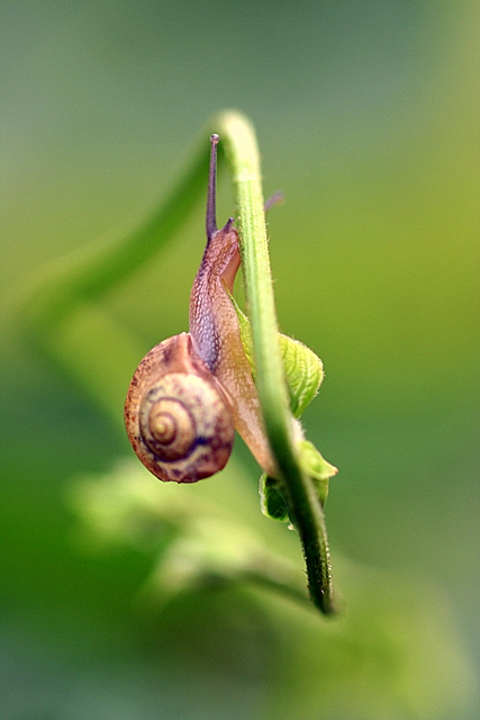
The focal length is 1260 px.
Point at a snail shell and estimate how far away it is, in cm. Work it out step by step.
Position in the image: (178, 414)
Endpoints: (163, 341), (192, 482)
Size in the image = sqrt((192 - 163)^2 + (482 - 341)^2) = 144 px
True size: about 1.4 cm
Distance from the camera = focal length * true size / size in the image = 1260 * 1.4 / 144 = 12.2 cm
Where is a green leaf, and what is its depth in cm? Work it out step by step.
Position in the image: (292, 365)
Endpoints: (231, 296), (316, 394)
Size in the image = sqrt((316 - 231)^2 + (394 - 296)^2) = 130 px
True size: about 1.2 cm
Distance from the camera = focal length * true size / size in the image = 1260 * 1.2 / 130 = 11.6 cm
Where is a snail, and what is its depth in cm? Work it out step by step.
Position in the image: (199, 375)
Endpoints: (182, 479), (216, 135)
Size in the image = sqrt((216 - 182)^2 + (479 - 135)^2) = 346 px
True size: about 3.5 cm
Distance from the camera = focal length * true size / size in the image = 1260 * 3.5 / 346 = 12.7 cm
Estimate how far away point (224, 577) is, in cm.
18.7
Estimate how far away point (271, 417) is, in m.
0.106
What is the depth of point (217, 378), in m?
0.130
